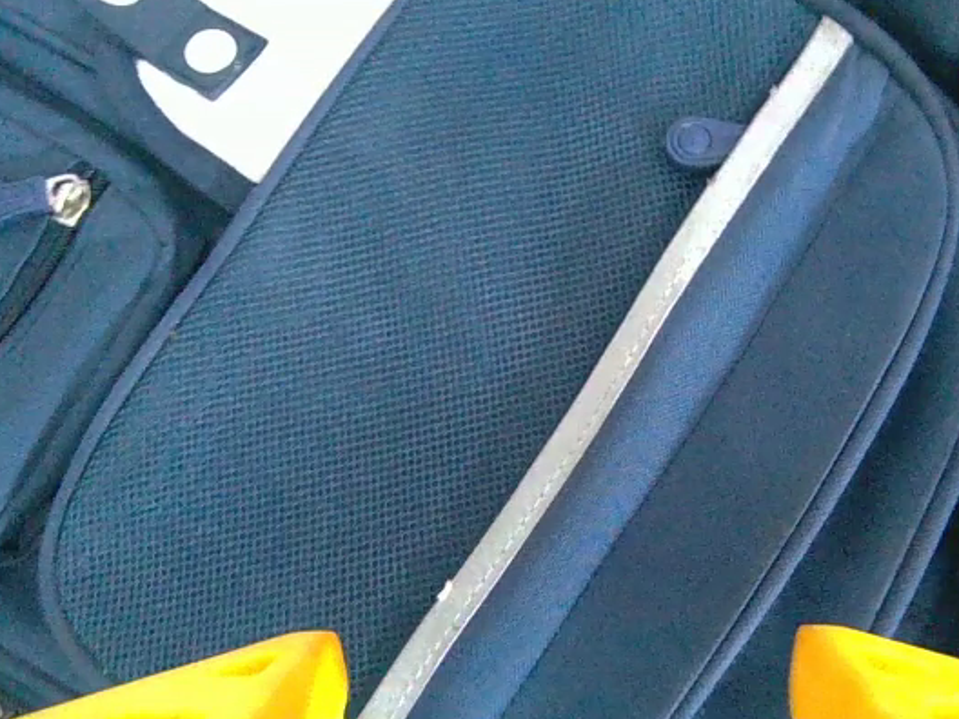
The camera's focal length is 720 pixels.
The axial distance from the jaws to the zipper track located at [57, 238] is 119 mm.
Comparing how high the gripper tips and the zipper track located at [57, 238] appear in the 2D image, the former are lower.
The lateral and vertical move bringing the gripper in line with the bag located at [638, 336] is 16 mm right and 17 mm up.
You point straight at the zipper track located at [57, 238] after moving 136 mm left and 30 mm up.
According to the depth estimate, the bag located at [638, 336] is 158 mm from the camera.
